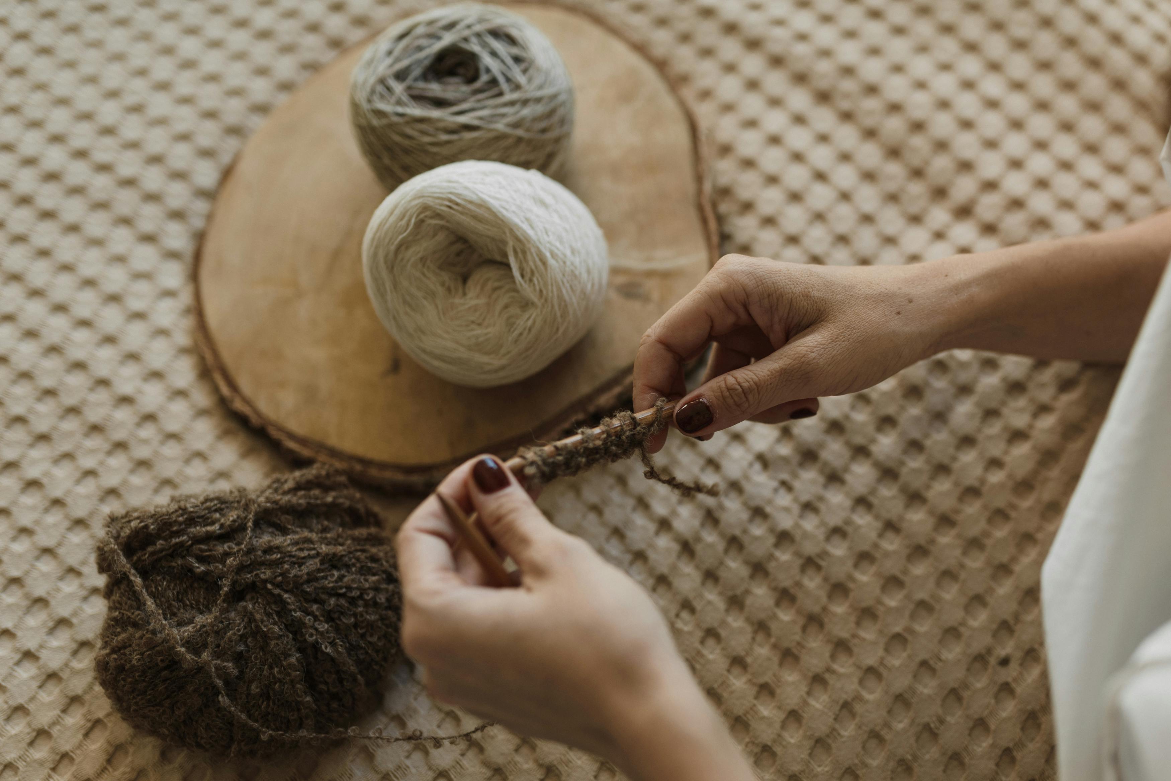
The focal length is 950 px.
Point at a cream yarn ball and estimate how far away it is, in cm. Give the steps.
Location: (484, 270)
Edges: (362, 252), (603, 287)
Apparent size = sqrt((603 - 362)^2 + (287 - 252)^2) = 244 px
True size: about 9.2 cm
Depth = focal length * true size / apparent size = 950 * 9.2 / 244 = 35.8 cm
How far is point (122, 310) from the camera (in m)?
0.420
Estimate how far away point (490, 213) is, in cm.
34.7
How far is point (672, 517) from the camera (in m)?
0.402
